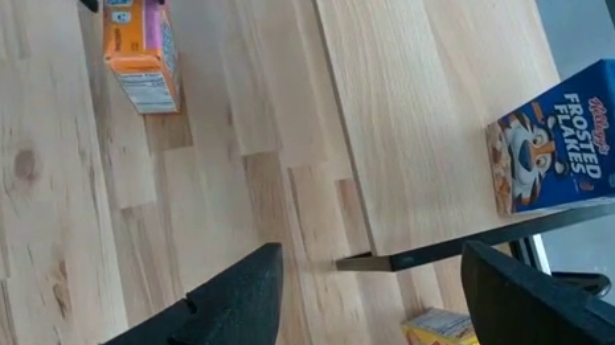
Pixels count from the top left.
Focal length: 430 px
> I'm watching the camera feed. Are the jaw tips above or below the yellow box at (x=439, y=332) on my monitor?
above
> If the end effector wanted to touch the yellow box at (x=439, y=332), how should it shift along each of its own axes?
3.1 inches right; 7.6 inches down; 8.1 inches forward
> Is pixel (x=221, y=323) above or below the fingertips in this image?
below
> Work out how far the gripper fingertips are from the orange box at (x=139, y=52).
11.4 inches
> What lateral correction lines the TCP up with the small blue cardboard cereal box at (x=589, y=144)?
5.2 inches right
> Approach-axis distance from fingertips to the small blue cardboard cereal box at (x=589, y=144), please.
5.4 inches
